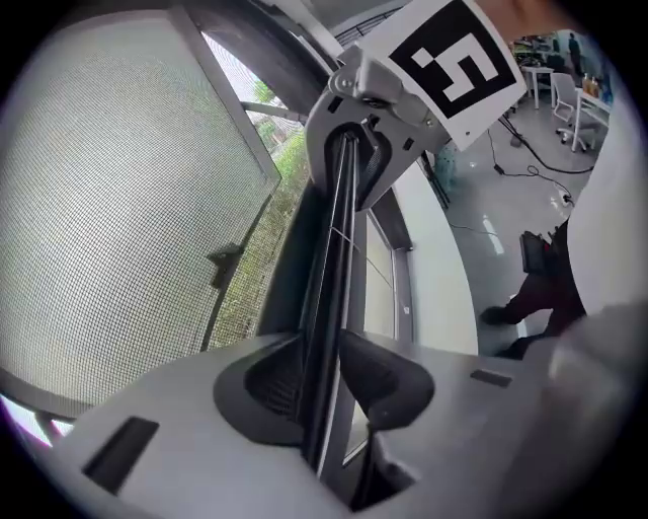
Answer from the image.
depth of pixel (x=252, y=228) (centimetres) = 42
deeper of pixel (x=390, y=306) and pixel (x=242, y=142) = pixel (x=390, y=306)
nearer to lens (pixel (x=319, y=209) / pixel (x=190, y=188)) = pixel (x=319, y=209)
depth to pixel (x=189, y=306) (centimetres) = 27
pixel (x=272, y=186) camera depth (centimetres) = 51
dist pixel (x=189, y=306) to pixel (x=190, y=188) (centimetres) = 27
